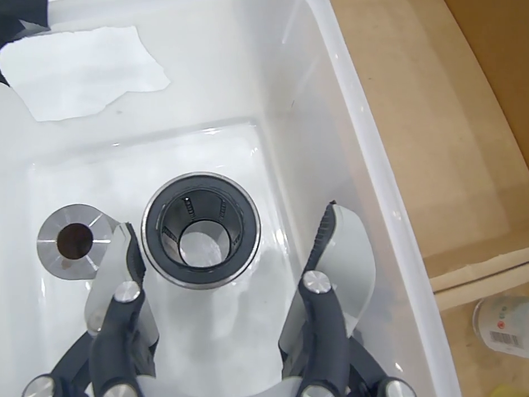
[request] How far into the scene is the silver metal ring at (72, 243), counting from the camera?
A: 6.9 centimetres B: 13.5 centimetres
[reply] B
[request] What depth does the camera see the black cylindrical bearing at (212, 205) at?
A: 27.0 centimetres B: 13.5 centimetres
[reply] B
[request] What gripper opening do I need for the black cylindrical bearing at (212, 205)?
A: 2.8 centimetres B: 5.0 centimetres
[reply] B
